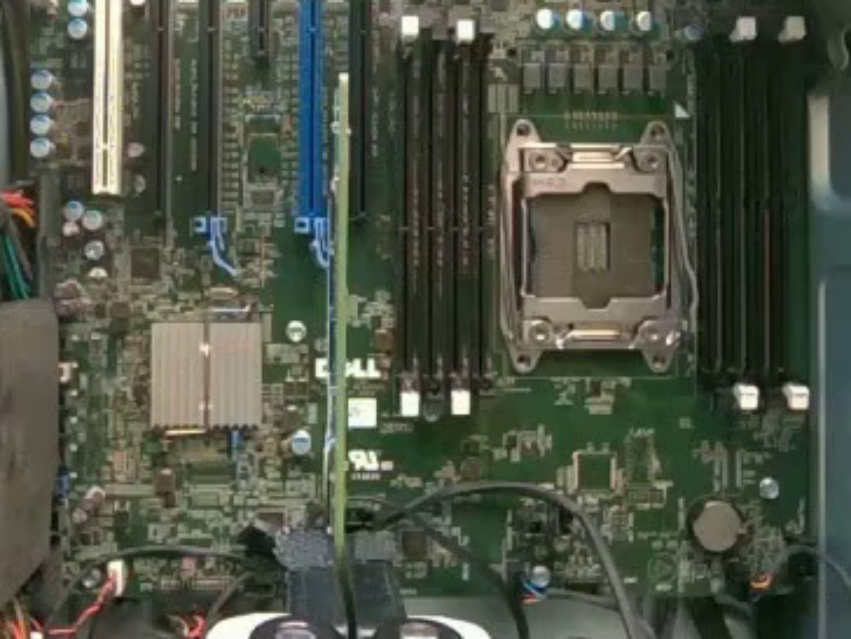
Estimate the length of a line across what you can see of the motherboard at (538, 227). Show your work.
Physical size ≈ 30.9 cm
Opposite edges: (48, 244), (803, 218)
Size in the image = √((803 - 48)² + (244 - 218)²) = 755 px
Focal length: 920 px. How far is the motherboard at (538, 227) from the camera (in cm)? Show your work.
Depth = focal length · physical size / size in the image = 920 · 30.9 / 755 = 37.7 cm
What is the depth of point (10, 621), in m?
0.30
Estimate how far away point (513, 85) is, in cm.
37.9
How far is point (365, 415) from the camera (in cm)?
37.4
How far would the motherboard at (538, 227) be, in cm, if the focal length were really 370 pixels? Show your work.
Depth = focal length · physical size / size in the image = 370 · 30.9 / 755 = 15.1 cm
